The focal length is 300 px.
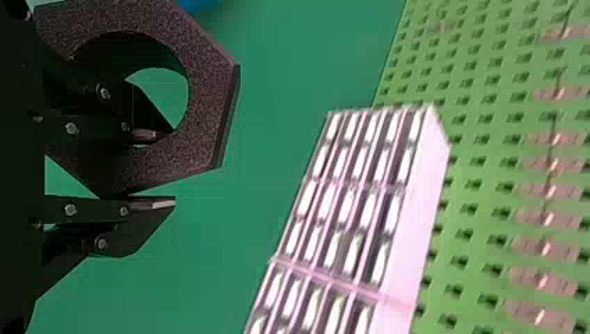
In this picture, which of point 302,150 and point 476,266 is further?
point 302,150

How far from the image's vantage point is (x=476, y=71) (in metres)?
0.670

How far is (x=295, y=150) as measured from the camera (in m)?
0.596

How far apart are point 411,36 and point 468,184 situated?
0.485 meters

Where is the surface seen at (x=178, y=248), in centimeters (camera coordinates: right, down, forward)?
(-16.7, 11.2, 42.6)

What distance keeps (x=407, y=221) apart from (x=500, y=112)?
0.332 metres

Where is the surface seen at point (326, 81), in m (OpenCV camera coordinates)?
(0.065, -0.192, 0.652)

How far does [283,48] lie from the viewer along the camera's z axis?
0.552 m

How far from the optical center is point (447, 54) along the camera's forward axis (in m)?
0.739

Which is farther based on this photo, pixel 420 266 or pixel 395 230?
pixel 420 266

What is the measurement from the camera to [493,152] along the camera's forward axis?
1.869ft

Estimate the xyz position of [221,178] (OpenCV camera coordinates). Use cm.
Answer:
(-11.7, 1.4, 47.4)

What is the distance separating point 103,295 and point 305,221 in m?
0.322

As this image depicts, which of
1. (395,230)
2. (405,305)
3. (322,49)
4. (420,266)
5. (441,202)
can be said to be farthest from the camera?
(322,49)

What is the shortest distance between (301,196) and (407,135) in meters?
0.224

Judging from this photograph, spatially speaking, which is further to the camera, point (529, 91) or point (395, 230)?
point (529, 91)

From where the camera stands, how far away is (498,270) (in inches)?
19.03

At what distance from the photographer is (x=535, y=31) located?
634mm

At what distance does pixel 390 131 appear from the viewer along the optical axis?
0.539 meters

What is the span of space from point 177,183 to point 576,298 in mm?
580

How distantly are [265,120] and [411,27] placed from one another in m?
0.599

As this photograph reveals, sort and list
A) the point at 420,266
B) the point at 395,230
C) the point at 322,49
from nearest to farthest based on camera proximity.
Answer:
the point at 395,230, the point at 420,266, the point at 322,49

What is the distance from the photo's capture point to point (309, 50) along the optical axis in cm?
60.7
